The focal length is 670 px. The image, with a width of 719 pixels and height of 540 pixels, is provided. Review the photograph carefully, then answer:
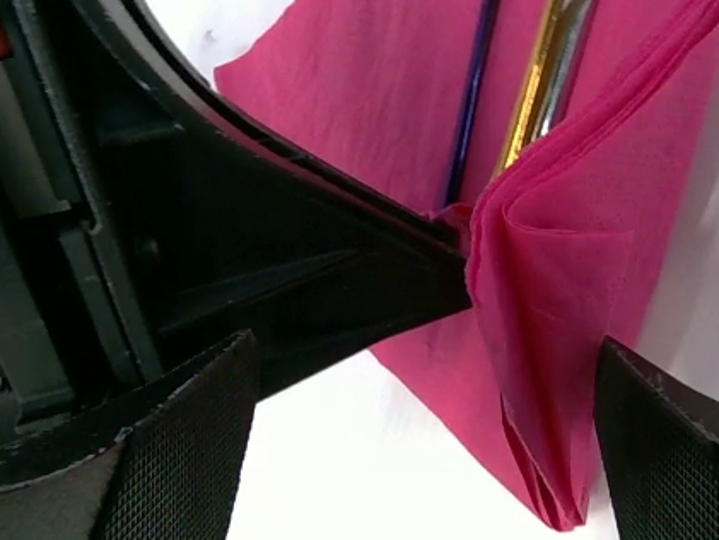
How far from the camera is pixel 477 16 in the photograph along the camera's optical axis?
196 millimetres

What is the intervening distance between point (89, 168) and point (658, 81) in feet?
0.38

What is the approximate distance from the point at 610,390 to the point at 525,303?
2.5 centimetres

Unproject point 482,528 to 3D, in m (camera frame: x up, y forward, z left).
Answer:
(-0.079, 0.200, -0.038)

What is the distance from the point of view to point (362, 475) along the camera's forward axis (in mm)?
240

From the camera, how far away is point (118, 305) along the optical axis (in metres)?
0.14

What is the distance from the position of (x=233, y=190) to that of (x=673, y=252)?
0.10 metres

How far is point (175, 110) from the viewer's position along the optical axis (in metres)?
0.13

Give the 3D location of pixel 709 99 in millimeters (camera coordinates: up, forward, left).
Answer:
(39, 146, -81)

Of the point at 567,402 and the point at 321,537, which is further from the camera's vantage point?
the point at 321,537

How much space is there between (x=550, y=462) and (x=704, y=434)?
0.07m

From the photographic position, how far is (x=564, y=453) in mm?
150

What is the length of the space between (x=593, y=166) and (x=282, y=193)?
0.07 metres

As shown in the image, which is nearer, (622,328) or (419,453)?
(622,328)

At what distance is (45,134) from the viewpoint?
0.13 m

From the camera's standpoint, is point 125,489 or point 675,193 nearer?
point 125,489

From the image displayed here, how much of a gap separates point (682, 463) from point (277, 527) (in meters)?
0.22

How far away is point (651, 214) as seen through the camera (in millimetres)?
143

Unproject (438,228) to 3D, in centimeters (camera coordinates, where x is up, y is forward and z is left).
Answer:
(1.2, 19.1, -2.3)

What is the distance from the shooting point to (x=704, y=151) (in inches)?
5.84

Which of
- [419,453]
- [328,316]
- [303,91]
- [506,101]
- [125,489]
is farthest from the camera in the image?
[303,91]

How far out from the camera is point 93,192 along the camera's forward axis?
127mm

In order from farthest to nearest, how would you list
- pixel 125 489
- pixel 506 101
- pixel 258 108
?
1. pixel 258 108
2. pixel 506 101
3. pixel 125 489
